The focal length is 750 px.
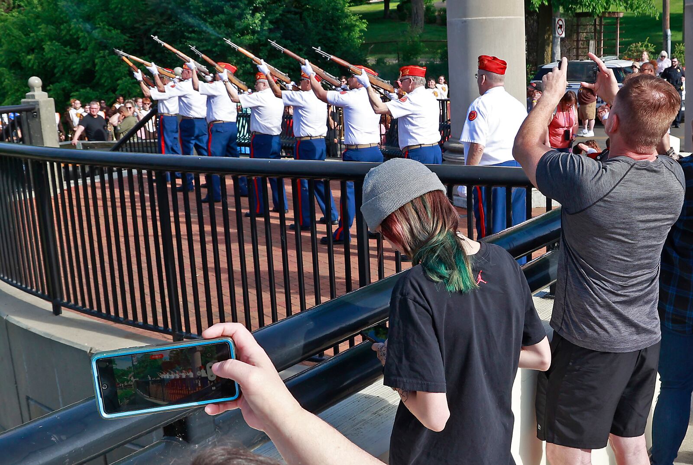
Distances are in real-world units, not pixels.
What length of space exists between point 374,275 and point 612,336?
334 cm

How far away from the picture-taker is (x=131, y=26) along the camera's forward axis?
33.9 metres

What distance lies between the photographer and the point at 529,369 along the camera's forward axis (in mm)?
2646

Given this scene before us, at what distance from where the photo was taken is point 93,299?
215 inches

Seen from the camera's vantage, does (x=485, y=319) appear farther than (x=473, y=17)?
No

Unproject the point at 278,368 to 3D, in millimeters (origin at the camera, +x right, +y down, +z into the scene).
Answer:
(-150, 300, 1653)

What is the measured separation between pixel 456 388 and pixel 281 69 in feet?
106

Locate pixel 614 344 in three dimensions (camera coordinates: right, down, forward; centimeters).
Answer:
(88, 37, 245)

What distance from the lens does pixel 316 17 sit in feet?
115

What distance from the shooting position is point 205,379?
53.0 inches

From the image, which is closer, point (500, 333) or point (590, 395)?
point (500, 333)

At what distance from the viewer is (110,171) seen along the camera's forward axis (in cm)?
462

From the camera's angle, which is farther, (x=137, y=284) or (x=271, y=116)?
(x=271, y=116)

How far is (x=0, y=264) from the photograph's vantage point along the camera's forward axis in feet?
19.9

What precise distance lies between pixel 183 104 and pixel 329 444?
1146 cm

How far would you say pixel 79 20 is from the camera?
33.1 metres

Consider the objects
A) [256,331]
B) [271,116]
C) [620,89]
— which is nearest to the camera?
[256,331]

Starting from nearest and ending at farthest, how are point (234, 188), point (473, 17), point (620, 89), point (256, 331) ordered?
point (256, 331) < point (620, 89) < point (234, 188) < point (473, 17)

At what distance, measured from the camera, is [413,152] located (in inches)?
341

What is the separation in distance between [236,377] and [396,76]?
36.4 meters

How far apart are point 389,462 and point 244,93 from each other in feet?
32.1

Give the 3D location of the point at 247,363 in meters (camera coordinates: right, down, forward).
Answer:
(-0.18, 0.24, 1.37)

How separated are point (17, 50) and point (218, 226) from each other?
30.9m
